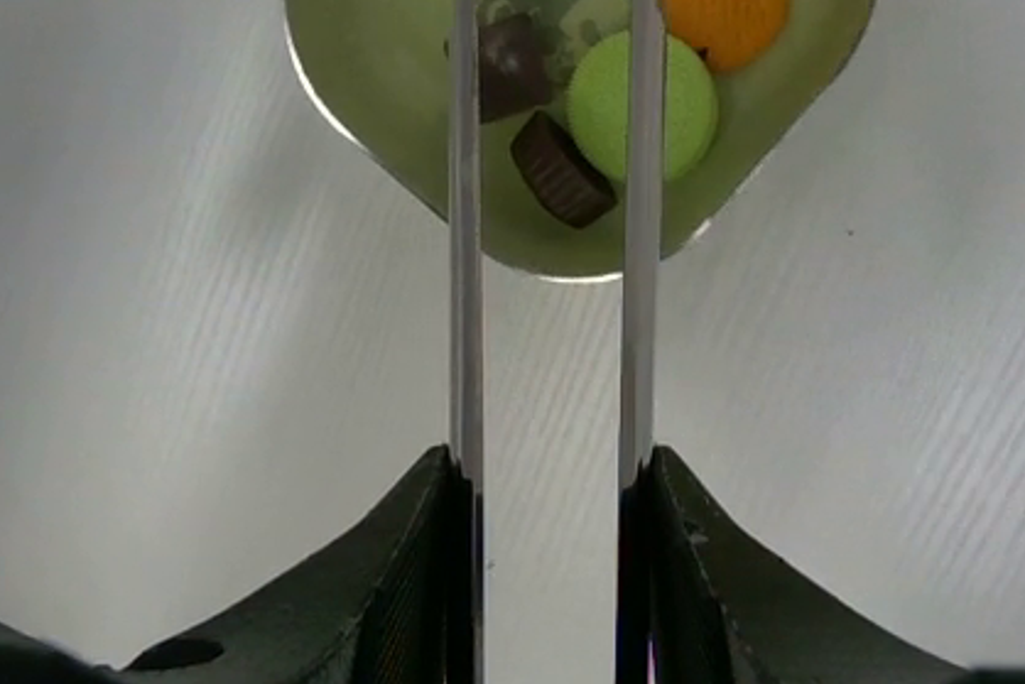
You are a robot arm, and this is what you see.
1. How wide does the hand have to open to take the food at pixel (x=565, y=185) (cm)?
About 1.7 cm.
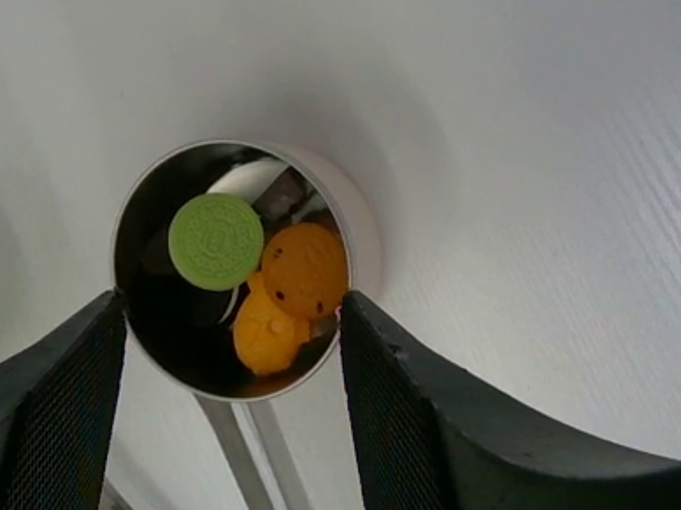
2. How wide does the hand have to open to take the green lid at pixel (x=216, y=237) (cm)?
About 4.3 cm.
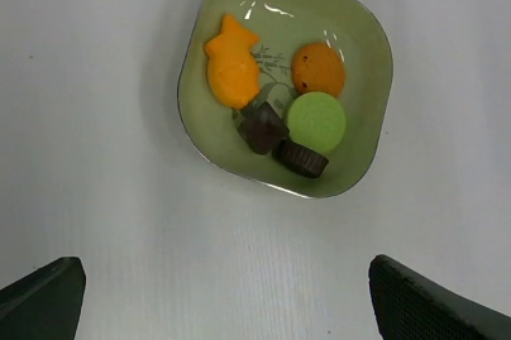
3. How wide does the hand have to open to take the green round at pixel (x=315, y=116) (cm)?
About 4.2 cm.
